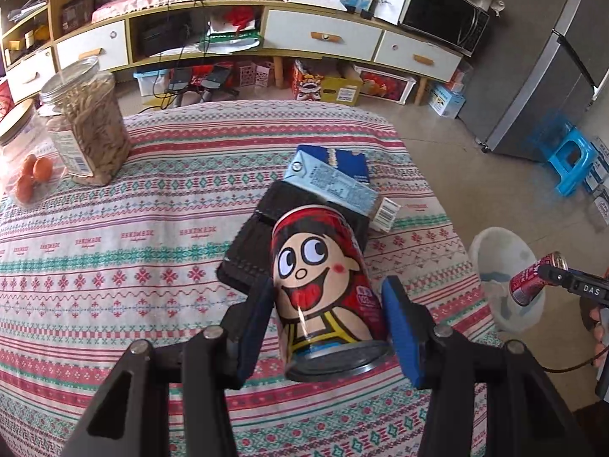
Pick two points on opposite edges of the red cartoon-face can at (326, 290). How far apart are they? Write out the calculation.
Physical size ≈ 4.1 cm
Endpoints: (276, 301), (369, 282)
Size in the image = √((369 − 276)² + (301 − 282)²) = 95 px
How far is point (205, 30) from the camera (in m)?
0.748
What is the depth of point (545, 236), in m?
0.942
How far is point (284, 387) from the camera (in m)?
0.181
